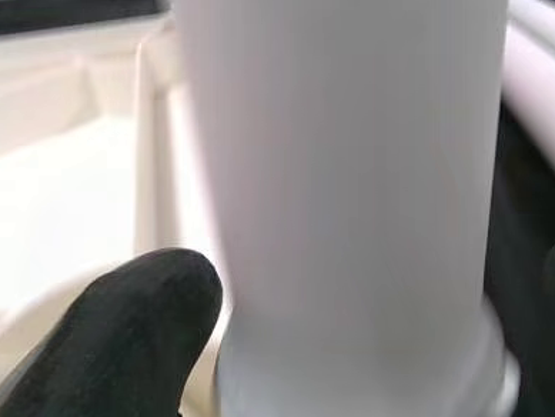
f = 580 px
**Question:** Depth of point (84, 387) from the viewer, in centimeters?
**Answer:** 5.9

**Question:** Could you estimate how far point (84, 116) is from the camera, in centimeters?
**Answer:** 30.5

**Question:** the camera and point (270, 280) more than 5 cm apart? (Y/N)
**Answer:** Y

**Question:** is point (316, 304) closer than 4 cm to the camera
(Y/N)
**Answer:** N

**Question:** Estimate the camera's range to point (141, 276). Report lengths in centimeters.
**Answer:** 7.6

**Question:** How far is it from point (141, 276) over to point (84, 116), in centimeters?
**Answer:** 24.9

